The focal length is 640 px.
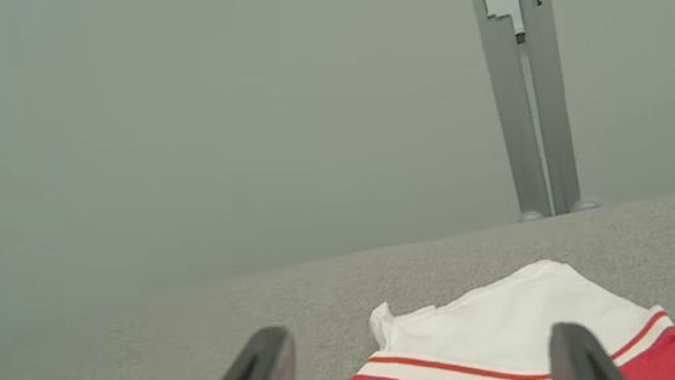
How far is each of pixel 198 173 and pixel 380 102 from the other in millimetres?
264

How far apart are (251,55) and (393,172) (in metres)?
0.213

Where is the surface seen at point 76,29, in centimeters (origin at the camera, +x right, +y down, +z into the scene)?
(-31.0, -18.8, 83.2)

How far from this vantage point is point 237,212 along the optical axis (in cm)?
87.6

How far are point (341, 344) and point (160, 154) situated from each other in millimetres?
555

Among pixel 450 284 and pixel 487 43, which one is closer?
pixel 450 284

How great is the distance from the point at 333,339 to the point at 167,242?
583 millimetres

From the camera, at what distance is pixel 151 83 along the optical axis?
32.85 inches

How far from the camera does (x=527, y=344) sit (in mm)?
305

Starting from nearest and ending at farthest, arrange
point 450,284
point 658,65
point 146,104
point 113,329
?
point 450,284 < point 113,329 < point 658,65 < point 146,104

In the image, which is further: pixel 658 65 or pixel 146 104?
pixel 146 104

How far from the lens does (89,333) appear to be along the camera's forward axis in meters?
0.540

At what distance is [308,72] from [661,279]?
0.520 meters

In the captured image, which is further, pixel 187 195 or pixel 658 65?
pixel 187 195

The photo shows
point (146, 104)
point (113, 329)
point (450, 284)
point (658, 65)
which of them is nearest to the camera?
point (450, 284)

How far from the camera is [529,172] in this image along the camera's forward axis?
75.6 centimetres

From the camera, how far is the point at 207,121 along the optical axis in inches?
32.92

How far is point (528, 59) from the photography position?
71.3 centimetres

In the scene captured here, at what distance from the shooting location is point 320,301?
0.449 metres

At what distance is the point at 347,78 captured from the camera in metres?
0.768

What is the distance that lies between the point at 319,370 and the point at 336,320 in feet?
0.175

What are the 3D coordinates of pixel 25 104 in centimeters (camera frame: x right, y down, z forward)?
(-40.3, -10.6, 89.3)

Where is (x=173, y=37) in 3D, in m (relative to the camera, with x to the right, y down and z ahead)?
(-0.189, -0.174, 0.803)
